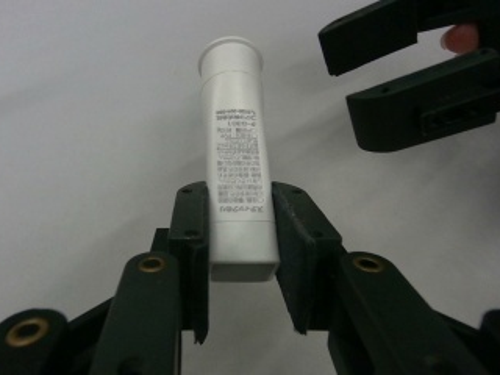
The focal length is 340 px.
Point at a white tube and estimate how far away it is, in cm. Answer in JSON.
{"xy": [244, 242], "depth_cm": 8.0}
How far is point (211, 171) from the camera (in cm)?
9.2
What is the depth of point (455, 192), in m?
0.165
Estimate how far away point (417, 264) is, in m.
0.141
